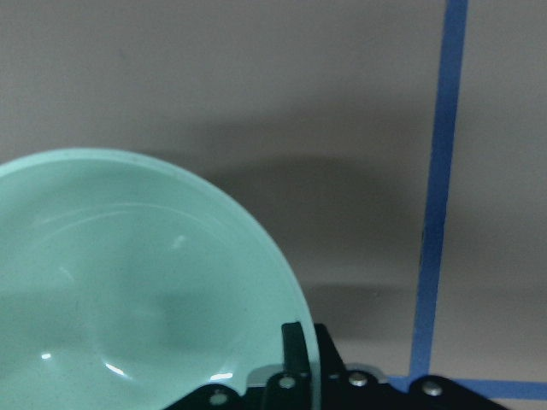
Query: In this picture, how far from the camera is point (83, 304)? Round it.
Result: 17 cm from the camera.
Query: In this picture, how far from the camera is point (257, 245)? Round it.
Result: 16 cm from the camera.
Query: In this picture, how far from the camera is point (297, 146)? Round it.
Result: 18 cm from the camera.
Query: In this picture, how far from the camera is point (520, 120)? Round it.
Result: 18 cm from the camera.
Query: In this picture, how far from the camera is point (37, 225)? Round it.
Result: 16 cm from the camera.
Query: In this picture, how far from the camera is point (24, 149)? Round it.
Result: 18 cm from the camera.
